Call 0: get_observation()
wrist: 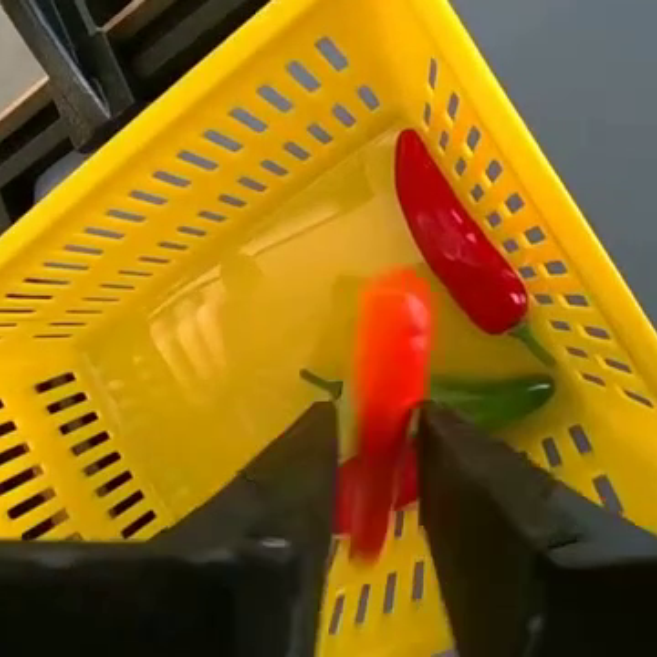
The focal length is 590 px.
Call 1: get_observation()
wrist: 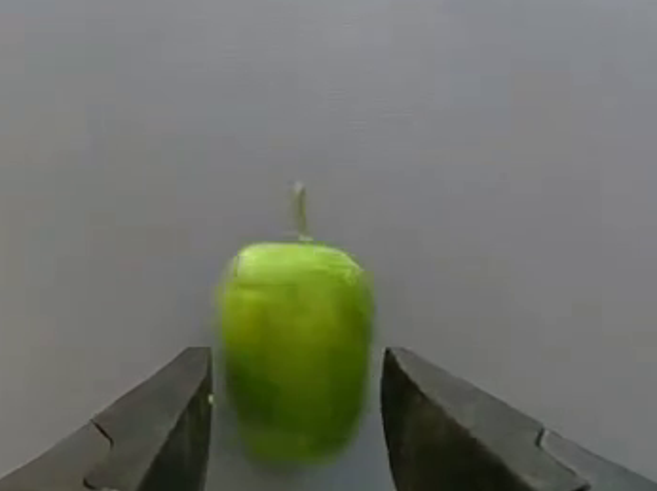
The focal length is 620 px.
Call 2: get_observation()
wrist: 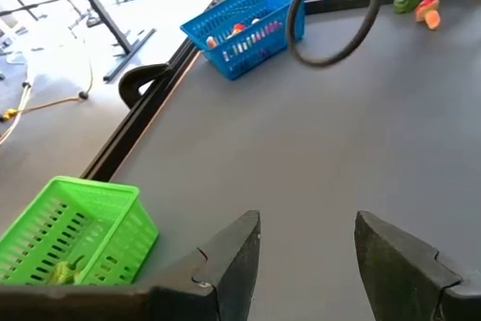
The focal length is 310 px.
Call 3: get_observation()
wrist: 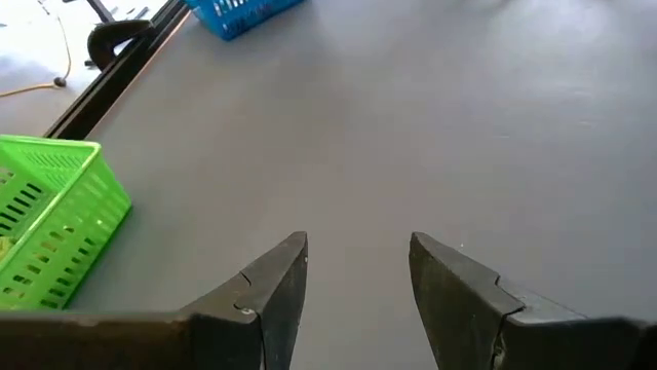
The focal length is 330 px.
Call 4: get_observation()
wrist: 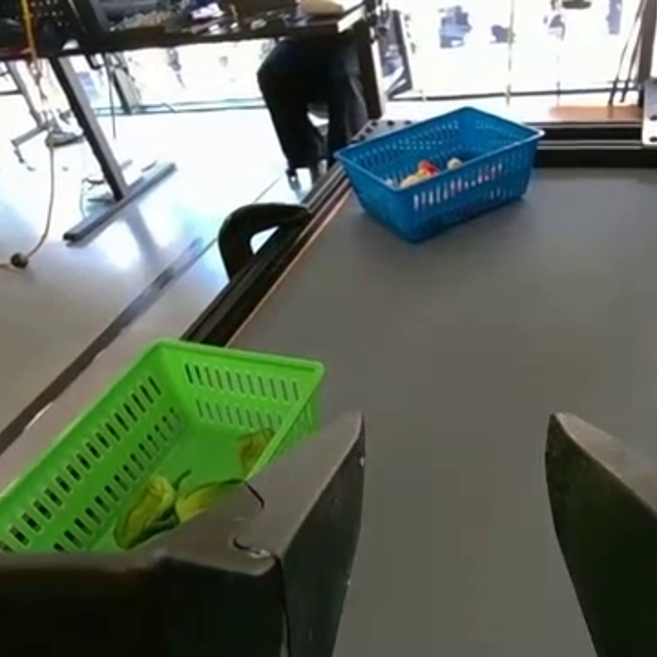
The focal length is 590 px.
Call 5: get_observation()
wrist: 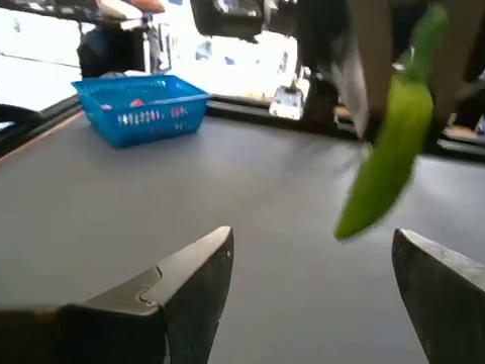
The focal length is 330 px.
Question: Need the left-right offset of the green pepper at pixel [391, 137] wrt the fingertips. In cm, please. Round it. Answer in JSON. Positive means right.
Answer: {"right_cm": 2}

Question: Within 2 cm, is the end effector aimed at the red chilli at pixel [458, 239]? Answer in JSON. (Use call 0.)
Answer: {"answer": false}

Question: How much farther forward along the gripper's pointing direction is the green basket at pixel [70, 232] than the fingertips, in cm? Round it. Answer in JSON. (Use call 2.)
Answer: {"answer_cm": 16}

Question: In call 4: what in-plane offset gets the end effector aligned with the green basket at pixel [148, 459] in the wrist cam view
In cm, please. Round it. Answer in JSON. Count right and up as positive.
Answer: {"right_cm": -16, "up_cm": -12}

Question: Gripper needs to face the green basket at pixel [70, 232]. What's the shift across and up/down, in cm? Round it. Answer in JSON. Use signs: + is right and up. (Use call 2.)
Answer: {"right_cm": -22, "up_cm": -10}

